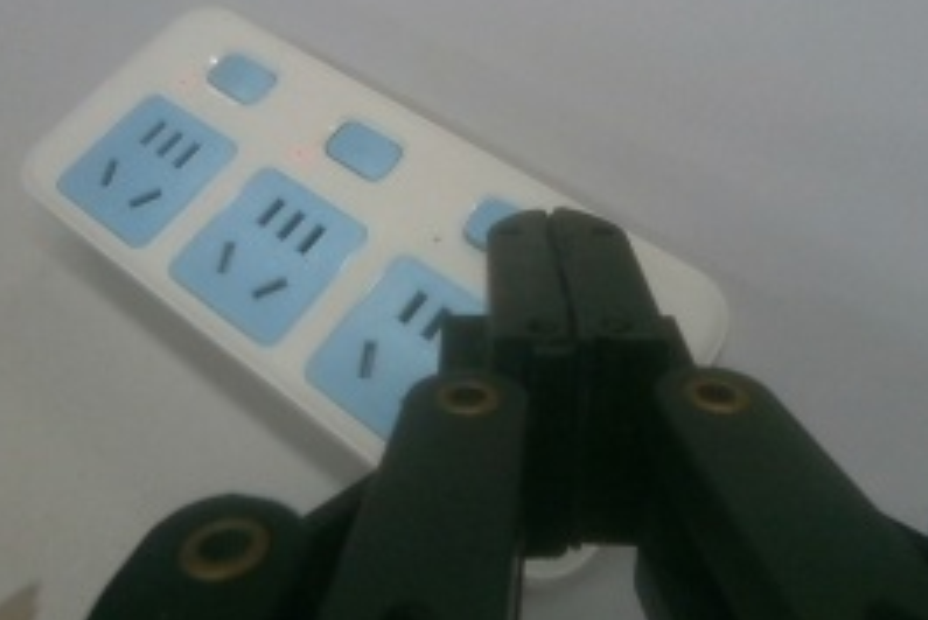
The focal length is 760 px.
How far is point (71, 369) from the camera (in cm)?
19.4
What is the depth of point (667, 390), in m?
0.07
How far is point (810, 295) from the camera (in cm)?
18.7
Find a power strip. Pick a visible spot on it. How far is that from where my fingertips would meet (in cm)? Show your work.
Where the fingertips would meet: at (542, 265), depth ≈ 11.2 cm
Power strip: at (295, 208), depth ≈ 17.6 cm
Forward = object depth - fingertip depth = 17.6 - 11.2 = 6.4 cm
Right of the fingertips ≈ -5.2 cm
Down from the fingertips ≈ -0.9 cm
Total distance = sqrt(forward^2 + right^2 + down^2) = sqrt(6.4^2 + (-5.2)^2 + (-0.9)^2) = 8.3 cm
